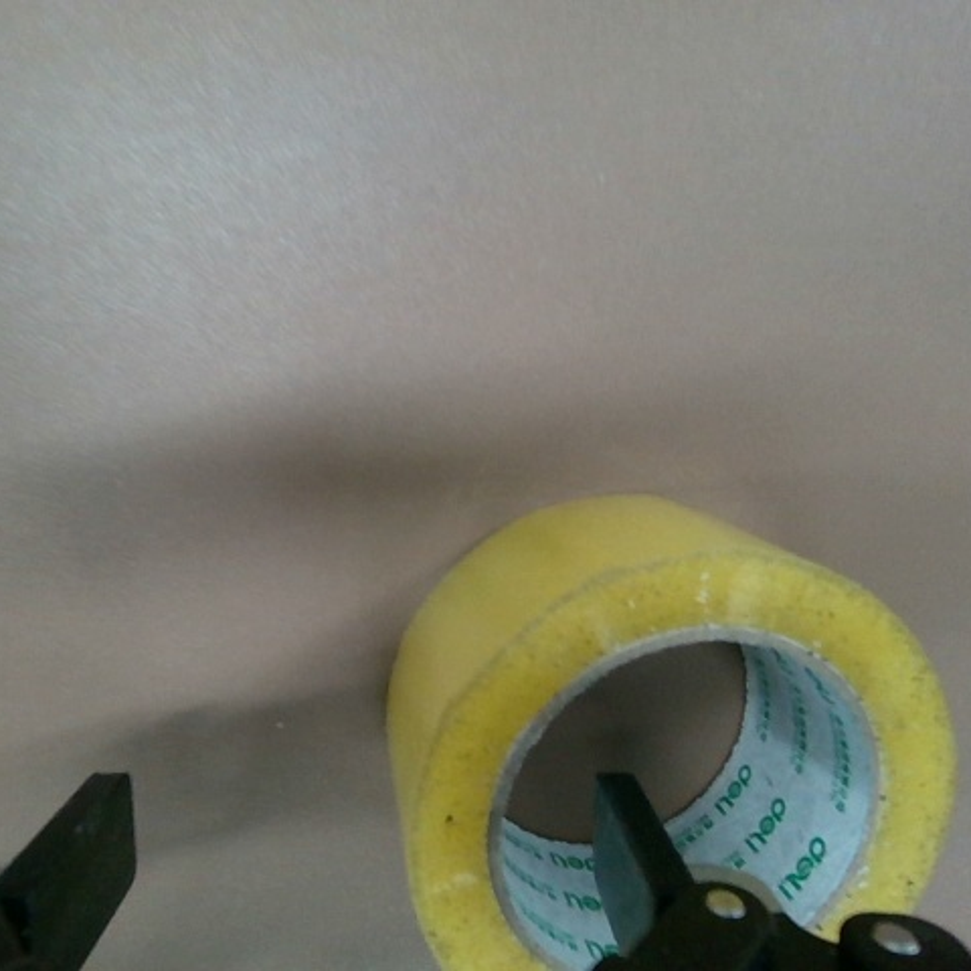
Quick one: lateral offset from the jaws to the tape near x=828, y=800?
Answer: 95 millimetres right
